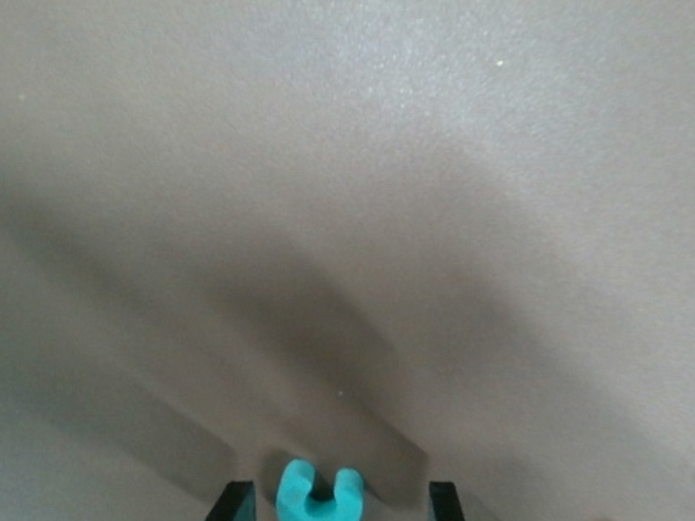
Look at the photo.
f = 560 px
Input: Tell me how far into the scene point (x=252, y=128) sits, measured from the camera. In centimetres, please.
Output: 14.1 cm from the camera.
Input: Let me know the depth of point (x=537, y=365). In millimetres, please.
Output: I'd estimate 146 mm.
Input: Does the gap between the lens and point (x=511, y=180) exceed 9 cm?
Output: Yes
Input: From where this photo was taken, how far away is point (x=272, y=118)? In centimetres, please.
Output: Its depth is about 14.0 cm.
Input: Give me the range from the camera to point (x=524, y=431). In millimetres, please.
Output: Around 150 mm.
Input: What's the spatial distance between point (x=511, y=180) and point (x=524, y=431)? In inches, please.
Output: ~2.7 in
